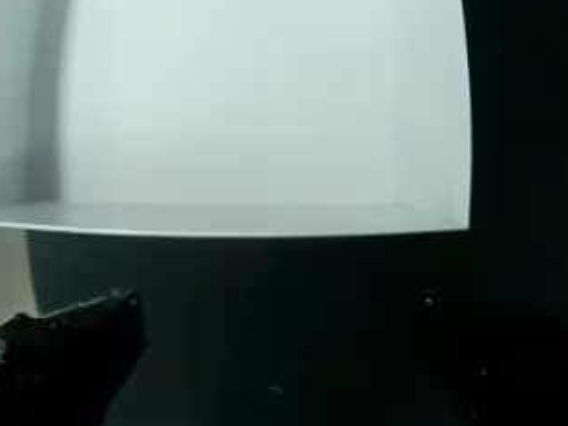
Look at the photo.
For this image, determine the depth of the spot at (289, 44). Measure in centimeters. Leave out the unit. 32.7
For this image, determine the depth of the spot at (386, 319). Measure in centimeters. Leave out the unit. 36.3
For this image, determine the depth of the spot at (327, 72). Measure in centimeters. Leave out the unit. 33.1
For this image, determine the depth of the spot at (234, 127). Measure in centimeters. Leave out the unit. 33.7
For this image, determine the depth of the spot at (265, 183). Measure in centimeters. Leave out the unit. 34.5
